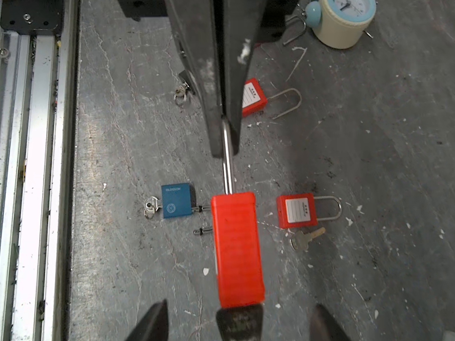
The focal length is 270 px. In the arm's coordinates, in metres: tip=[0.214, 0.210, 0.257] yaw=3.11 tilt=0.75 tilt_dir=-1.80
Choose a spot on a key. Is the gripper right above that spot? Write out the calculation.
Key: pixel (240, 333)
Going straight down, the gripper lands at: (225, 299)
Error right in the image ≈ 0.008 m
Error up in the image ≈ -0.015 m
Image right, in the arm's axes = (cos(yaw), sin(yaw)) = (cos(3.11), sin(3.11)) = (-1.000, 0.032)
Image up, in the arm's axes = (-sin(yaw), cos(yaw)) = (-0.032, -1.000)
Move = error right * image right + error up * image up = 0.008 * (-1.000, 0.032) + (-0.015) * (-0.032, -1.000) = (-0.008, 0.015) m
Target = tip + move = (0.214, 0.210) + (-0.008, 0.015) = (0.206, 0.225) m
Distance to move = sqrt((-0.008)^2 + 0.015^2) = 0.017 m
Lined up (within 0.02 m)? 0.017 < 0.02, so yes
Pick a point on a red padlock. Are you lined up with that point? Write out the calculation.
Red padlock: pixel (238, 250)
Going straight down, the gripper lands at: (225, 299)
Error right in the image ≈ 0.004 m
Error up in the image ≈ 0.019 m
Image right, in the arm's axes = (cos(yaw), sin(yaw)) = (cos(3.11), sin(3.11)) = (-1.000, 0.032)
Image up, in the arm's axes = (-sin(yaw), cos(yaw)) = (-0.032, -1.000)
Move = error right * image right + error up * image up = 0.004 * (-1.000, 0.032) + 0.019 * (-0.032, -1.000) = (-0.005, -0.019) m
Target = tip + move = (0.214, 0.210) + (-0.005, -0.019) = (0.209, 0.191) m
Distance to move = sqrt((-0.005)^2 + (-0.019)^2) = 0.01965 m
Lined up (within 0.02 m)? 0.01965 < 0.02, so yes
